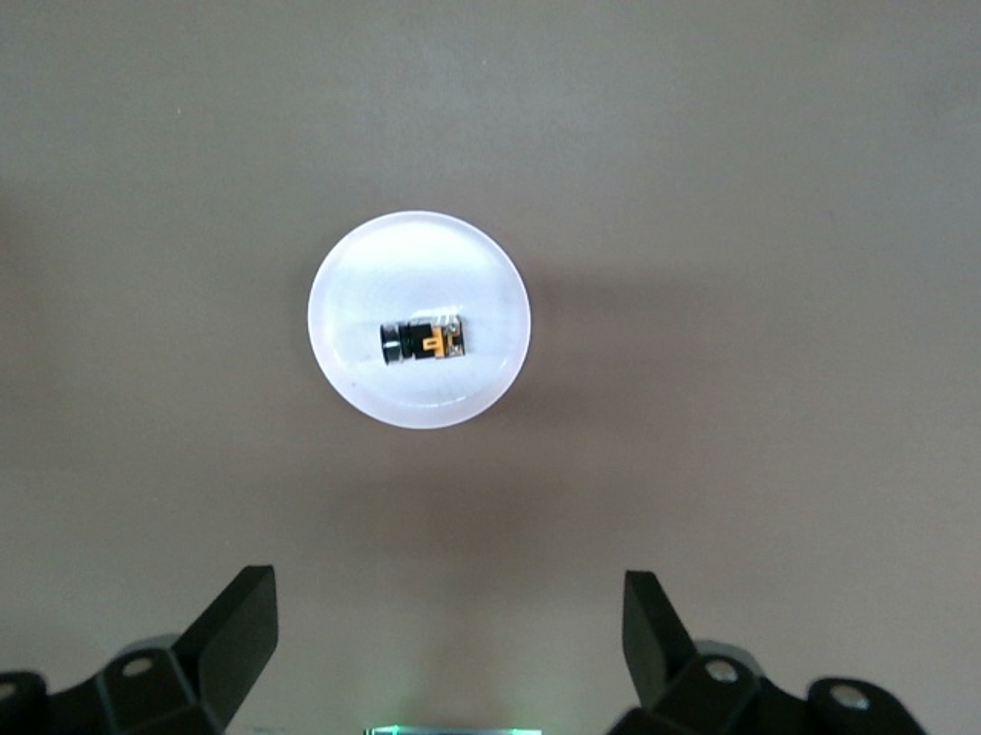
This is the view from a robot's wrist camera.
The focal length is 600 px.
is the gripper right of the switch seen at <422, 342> Yep
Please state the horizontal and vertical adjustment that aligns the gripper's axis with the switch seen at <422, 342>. Left 4.4 cm, up 4.5 cm
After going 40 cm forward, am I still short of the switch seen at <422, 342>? Nope
